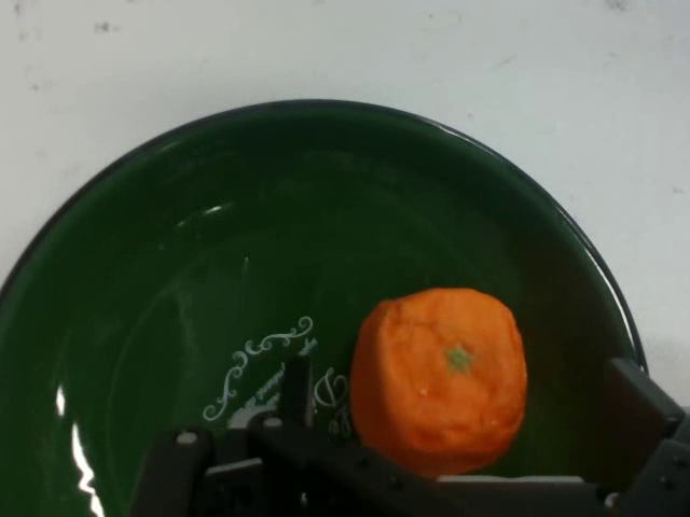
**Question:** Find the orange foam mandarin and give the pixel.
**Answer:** (440, 379)

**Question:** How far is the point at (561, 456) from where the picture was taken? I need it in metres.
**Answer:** 0.224 m.

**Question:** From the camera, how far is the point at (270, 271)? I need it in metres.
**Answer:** 0.253 m.

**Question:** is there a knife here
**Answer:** No.

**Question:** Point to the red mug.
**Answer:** I don't see any red mug in this image.

